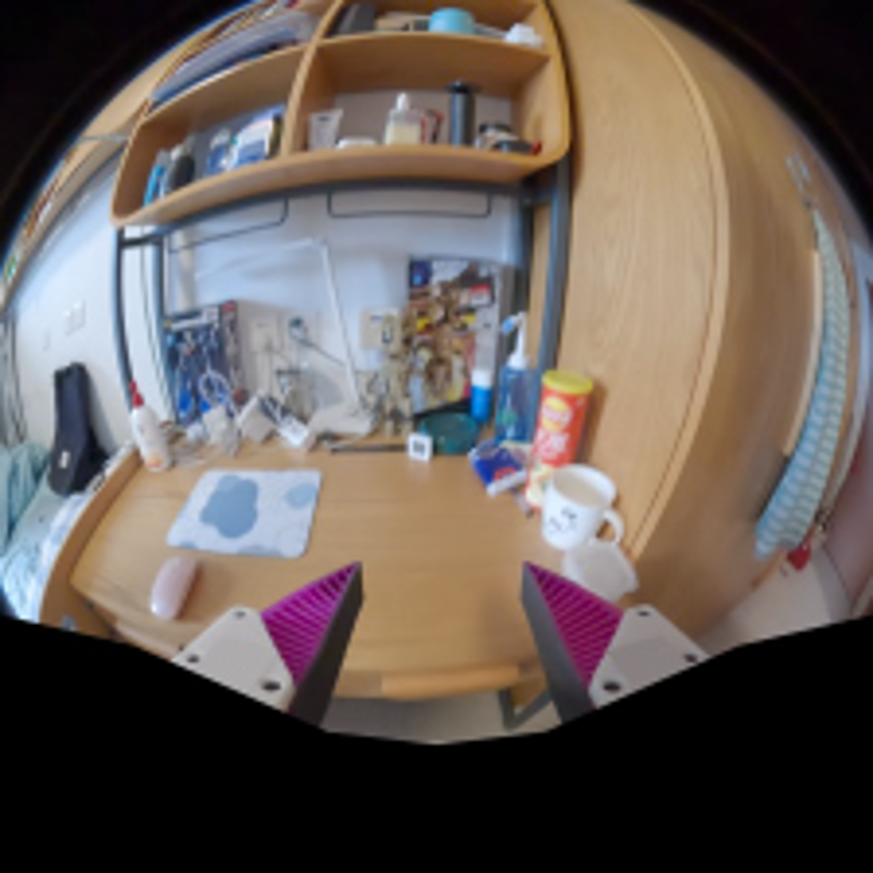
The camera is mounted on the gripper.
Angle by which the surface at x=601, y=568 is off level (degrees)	1°
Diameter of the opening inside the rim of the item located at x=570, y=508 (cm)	10.1 cm
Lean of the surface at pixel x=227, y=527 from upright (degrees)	88°
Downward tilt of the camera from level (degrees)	30°
